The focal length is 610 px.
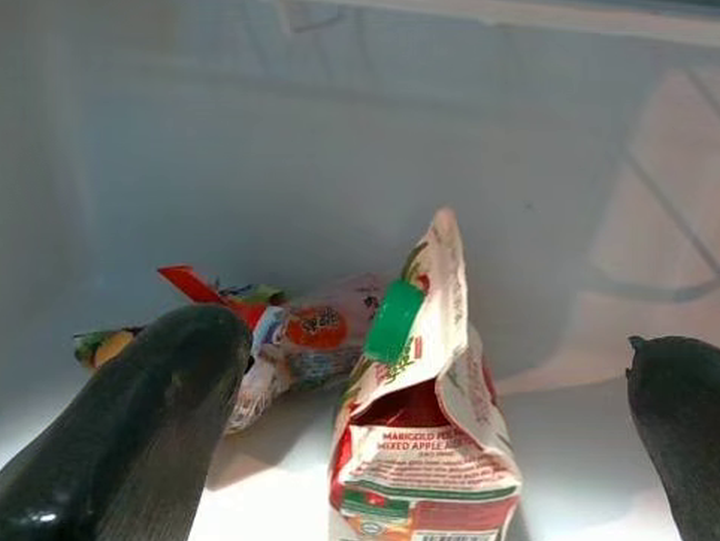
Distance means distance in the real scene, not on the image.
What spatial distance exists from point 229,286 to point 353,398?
142mm

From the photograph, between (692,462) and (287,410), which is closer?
(692,462)

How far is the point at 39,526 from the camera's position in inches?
2.22

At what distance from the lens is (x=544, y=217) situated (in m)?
0.28

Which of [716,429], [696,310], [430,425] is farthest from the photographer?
[696,310]

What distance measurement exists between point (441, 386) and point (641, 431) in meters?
0.10

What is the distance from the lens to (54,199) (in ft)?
1.05

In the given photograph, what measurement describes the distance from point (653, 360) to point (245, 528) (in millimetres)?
173

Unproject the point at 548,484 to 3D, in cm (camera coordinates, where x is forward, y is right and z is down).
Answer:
(23.6, 7.6, 8.7)

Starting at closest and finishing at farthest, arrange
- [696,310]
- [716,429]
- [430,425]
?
[716,429] < [430,425] < [696,310]

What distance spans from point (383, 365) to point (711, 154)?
171mm

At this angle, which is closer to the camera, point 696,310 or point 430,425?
point 430,425

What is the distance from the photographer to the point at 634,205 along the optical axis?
0.27m

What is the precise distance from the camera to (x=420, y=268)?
0.21 metres

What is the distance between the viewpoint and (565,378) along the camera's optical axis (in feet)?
1.00

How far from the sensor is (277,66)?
11.19 inches

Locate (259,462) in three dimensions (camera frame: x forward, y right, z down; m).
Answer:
(0.240, -0.040, 0.077)

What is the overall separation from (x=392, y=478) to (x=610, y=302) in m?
0.15

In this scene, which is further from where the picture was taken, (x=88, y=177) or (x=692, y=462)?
(x=88, y=177)

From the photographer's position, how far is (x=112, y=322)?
31.3 centimetres

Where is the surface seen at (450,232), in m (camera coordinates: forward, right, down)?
(0.212, 0.032, -0.013)

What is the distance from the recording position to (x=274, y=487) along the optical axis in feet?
0.76

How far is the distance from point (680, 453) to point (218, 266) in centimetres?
27.5
